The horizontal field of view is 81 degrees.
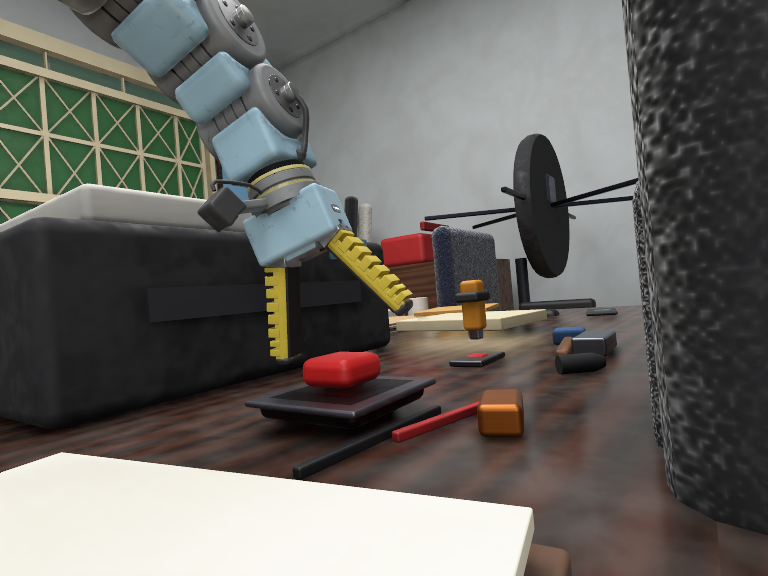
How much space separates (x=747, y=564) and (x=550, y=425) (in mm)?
177

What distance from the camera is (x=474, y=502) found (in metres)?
0.162

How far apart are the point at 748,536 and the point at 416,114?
341.4 centimetres

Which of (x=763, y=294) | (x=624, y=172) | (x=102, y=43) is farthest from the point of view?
(x=102, y=43)

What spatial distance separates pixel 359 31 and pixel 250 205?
3.761 m

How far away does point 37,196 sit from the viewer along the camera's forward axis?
2.514 meters

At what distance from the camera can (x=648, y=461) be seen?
26.1 centimetres

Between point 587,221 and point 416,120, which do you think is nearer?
point 587,221

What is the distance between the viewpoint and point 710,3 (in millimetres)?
185

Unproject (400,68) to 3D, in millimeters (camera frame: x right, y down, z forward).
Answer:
(123, -1641, 3369)

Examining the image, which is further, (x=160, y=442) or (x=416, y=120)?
(x=416, y=120)

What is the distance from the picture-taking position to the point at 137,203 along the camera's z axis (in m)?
0.569

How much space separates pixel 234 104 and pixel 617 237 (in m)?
2.641

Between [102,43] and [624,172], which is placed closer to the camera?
[624,172]

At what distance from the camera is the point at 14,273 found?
46.6 cm

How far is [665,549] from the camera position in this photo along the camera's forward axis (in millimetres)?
177

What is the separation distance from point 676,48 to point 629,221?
2.679 m

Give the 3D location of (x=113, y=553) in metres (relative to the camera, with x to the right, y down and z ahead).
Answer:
(-0.089, 0.087, 0.148)

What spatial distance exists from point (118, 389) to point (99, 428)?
2.13 inches

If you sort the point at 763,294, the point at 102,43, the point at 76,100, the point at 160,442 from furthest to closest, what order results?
the point at 102,43 → the point at 76,100 → the point at 160,442 → the point at 763,294

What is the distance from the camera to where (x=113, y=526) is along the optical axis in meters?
0.167

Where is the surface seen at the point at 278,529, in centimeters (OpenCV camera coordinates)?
(-3.6, 8.3, 15.5)

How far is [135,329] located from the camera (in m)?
0.516
